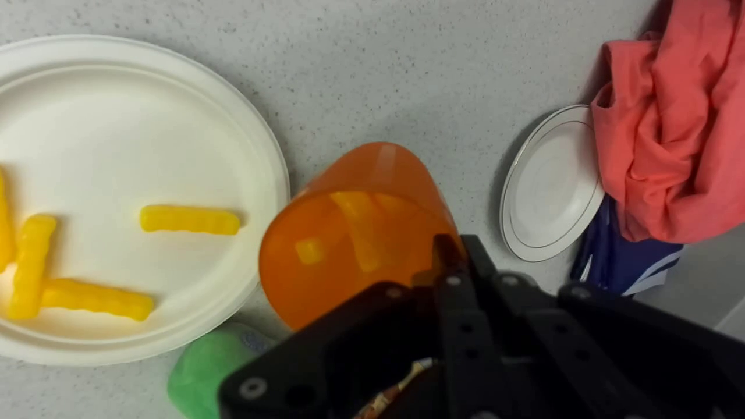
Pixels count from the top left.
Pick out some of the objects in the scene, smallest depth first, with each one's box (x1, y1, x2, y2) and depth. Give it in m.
- large white plate: [0, 35, 289, 365], 0.210 m
- green plush toy: [168, 322, 275, 419], 0.258 m
- coral red cloth: [591, 0, 745, 243], 0.437 m
- large white plate: [500, 105, 604, 261], 0.446 m

